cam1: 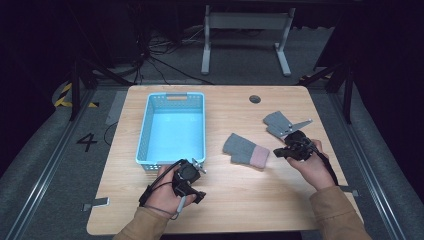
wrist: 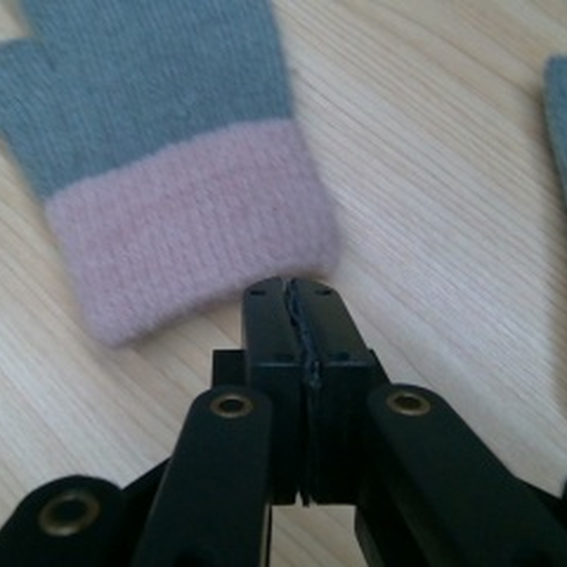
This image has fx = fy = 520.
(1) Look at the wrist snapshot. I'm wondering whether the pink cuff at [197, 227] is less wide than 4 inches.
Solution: Yes
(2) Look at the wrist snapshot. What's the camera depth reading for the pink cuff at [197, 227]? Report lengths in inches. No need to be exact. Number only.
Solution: 7
